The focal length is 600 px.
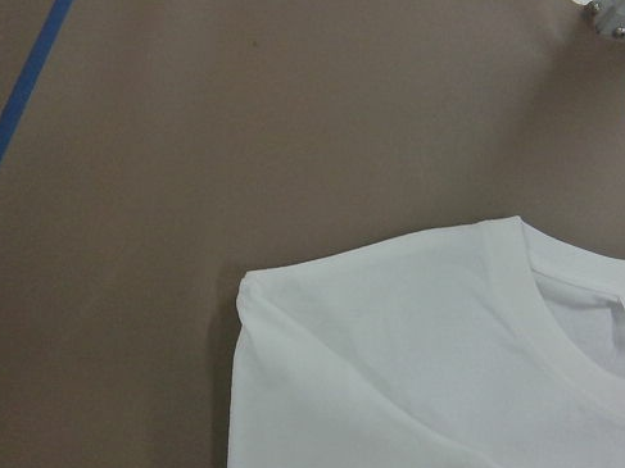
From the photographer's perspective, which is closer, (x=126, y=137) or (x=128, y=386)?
(x=128, y=386)

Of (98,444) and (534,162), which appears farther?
(534,162)

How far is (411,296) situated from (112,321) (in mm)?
156

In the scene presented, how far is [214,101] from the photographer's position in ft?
1.18

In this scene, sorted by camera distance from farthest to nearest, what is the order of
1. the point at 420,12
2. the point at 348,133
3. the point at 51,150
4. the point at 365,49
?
the point at 420,12
the point at 365,49
the point at 348,133
the point at 51,150

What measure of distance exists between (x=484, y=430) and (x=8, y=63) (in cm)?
33.0

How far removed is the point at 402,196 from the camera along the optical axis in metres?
0.36

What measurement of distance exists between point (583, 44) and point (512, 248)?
0.20 meters

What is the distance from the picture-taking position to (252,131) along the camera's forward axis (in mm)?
355

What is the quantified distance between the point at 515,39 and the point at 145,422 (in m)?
0.36

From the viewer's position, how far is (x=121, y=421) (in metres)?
0.27

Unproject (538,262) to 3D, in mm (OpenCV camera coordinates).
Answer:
(134, 17, 355)

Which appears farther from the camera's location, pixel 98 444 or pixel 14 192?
pixel 14 192

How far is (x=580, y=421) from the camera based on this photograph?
0.32m

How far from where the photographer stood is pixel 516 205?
37.0 centimetres

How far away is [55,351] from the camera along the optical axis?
27.8 centimetres

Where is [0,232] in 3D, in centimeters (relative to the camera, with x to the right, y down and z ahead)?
(-15.6, -0.1, 29.8)

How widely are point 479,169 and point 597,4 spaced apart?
0.608ft

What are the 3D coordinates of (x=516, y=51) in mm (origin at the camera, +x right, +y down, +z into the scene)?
(147, -132, 430)

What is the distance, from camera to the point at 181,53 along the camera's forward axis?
36.9 centimetres

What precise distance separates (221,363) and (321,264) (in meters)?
0.08

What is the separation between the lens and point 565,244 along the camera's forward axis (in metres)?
0.36

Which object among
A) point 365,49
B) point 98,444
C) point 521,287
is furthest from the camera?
point 365,49
